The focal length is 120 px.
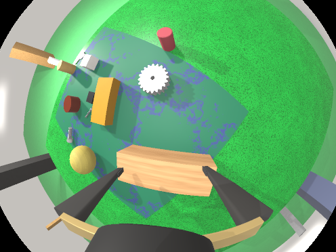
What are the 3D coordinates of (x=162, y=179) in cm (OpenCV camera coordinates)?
(-0.7, 7.6, 15.0)

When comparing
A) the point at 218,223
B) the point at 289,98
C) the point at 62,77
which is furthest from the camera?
the point at 62,77

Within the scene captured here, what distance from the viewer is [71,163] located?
6.79 inches

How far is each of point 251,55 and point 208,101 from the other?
0.15 meters

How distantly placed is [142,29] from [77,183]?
0.48 m

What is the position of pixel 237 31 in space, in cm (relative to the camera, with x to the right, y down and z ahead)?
(15.6, -21.3, 16.3)

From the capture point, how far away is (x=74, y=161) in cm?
17.2

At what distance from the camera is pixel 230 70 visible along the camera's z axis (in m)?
0.18

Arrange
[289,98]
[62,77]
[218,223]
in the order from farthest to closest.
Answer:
[62,77] → [218,223] → [289,98]

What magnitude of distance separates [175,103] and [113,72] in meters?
0.15

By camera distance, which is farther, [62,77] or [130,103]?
[62,77]

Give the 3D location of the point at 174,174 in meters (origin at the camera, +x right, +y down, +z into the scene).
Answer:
(0.009, 0.066, 0.147)

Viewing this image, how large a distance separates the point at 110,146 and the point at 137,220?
0.22 metres

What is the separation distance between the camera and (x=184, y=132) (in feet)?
0.65

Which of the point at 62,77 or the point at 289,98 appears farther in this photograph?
the point at 62,77

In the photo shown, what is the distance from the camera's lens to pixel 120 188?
22.9cm

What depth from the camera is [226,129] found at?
185 mm

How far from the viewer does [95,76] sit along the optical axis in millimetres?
224

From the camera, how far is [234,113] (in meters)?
0.18

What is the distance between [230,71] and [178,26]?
14.8 centimetres

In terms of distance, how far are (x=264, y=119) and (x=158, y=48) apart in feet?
0.82

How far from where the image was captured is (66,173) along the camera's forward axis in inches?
10.76
